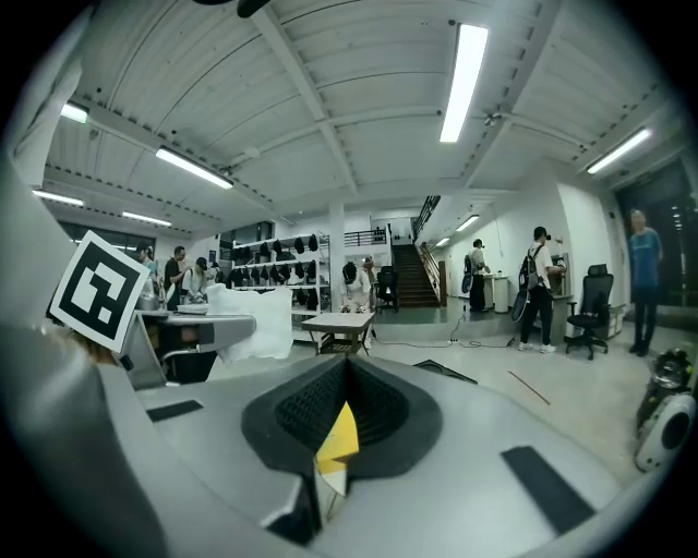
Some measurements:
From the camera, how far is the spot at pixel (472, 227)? approximately 3.86 m
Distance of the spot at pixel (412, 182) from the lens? approximately 2.57 m
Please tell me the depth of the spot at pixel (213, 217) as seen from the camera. approximately 3.51 m
